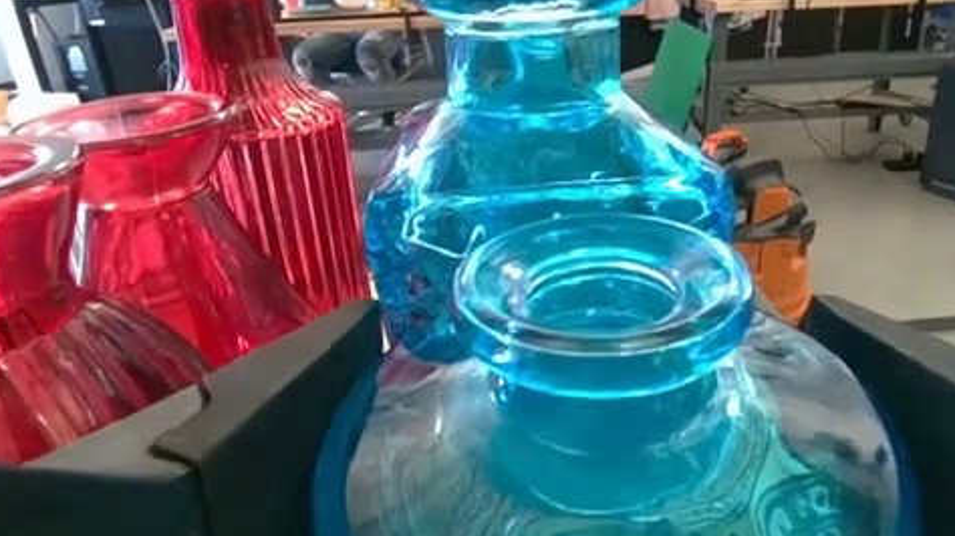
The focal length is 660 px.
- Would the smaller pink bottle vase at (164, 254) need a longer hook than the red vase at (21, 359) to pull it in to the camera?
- yes
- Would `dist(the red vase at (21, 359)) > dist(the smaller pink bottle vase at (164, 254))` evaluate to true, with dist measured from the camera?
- no
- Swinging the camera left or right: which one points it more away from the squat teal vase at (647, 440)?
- left
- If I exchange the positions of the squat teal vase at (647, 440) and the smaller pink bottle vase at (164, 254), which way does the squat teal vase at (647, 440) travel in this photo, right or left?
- left
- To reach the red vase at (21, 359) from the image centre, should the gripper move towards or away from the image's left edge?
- towards
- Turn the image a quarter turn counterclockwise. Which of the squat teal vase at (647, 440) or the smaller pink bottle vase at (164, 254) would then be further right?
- the squat teal vase
